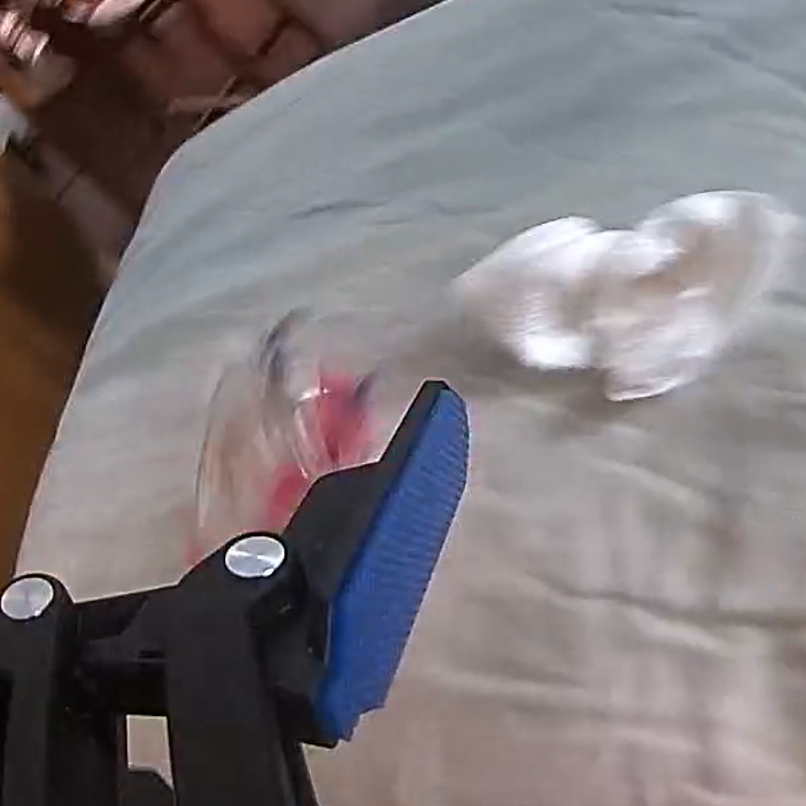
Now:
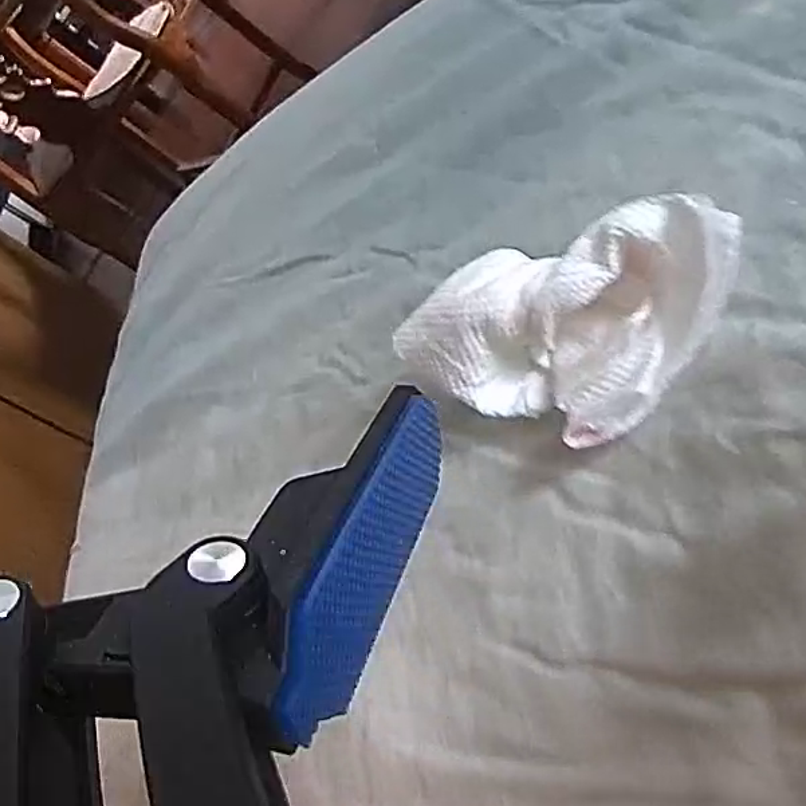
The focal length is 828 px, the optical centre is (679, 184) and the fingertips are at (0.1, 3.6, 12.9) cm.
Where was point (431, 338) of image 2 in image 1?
[488, 290]
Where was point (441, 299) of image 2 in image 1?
[505, 256]
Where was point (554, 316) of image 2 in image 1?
[614, 283]
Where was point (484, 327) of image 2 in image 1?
[544, 286]
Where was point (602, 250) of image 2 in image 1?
[666, 230]
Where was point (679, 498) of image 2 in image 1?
[706, 455]
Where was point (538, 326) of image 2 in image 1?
[596, 290]
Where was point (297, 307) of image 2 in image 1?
[336, 248]
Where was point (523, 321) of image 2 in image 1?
[583, 284]
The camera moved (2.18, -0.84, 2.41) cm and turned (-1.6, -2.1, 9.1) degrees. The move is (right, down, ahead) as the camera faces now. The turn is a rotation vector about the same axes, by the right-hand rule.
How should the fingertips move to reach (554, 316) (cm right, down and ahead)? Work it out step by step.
Same point in image 1: (614, 283)
Lens distortion: small
Without the rotation = (614, 283) rotated by (1.6, 2.1, -9.1) degrees = (659, 266)
Parallax in x = 659 - 554 = 105 px
Pixels from centre = 659 - 679 = -20 px
Depth = (focal length × move right - pixels from centre × move ahead) / parallax = (828 × 2.18 - (-20) × 2.41) / 105 = (1805.04 - (-48.2)) / 105 = 1853.24 / 105 = 17.6 cm
Right of the camera = (x - centre x) × depth / focal length = (554 - 679) × 17.6 / 828 = -2.7 cm
Down from the camera = (y - centre y) × depth / focal length = (316 - 184) × 17.6 / 828 = 2.8 cm
Offset = (right, down, depth) - fingertips = (-2.7, 2.8, 17.6) - (0.1, 3.6, 12.9) = (-2.8, -0.8, 4.7) cm
Would closing now pinch that exact spot? no
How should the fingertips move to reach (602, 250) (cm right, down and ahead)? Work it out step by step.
Same point in image 1: (666, 230)
Lens distortion: small
Without the rotation = (666, 230) rotated by (1.6, 2.1, -9.1) degrees = (702, 206)
Parallax in x = 702 - 602 = 100 px
Pixels from centre = 702 - 679 = 23 px
Depth = (focal length × move right - pixels from centre × move ahead) / parallax = (828 × 2.18 - 23 × 2.41) / 100 = (1805.04 - 55.43) / 100 = 1749.61 / 100 = 17.5 cm
Right of the camera = (x - centre x) × depth / focal length = (602 - 679) × 17.5 / 828 = -1.6 cm
Down from the camera = (y - centre y) × depth / focal length = (250 - 184) × 17.5 / 828 = 1.4 cm
Offset = (right, down, depth) - fingertips = (-1.6, 1.4, 17.5) - (0.1, 3.6, 12.9) = (-1.7, -2.2, 4.6) cm
Would closing now pinch that exact spot? no
